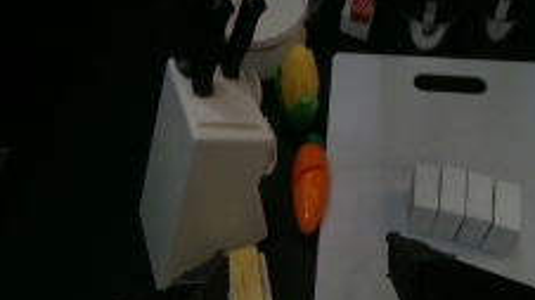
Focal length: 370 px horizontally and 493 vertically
Query: Sweeping the pale knife block seen at (195, 175) farther from the yellow corn cob: fingers go on which side of the pale knife block seen at (195, 175), right or left, in the camera view?
Result: Right.
Query: Loading items starting from the right side of the image, is the pale knife block seen at (195, 175) loaded after or before the yellow corn cob?
Result: After.
Query: Moving your eyes downward from the top of the picture, which do you hit first: the yellow corn cob or the pale knife block seen at (195, 175)?
Result: The yellow corn cob.
